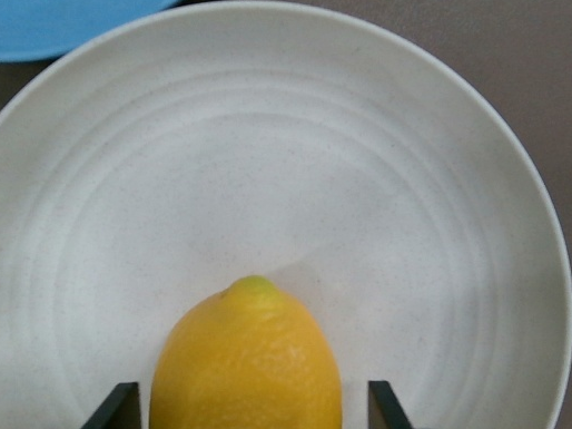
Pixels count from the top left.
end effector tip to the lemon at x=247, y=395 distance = 3.9cm
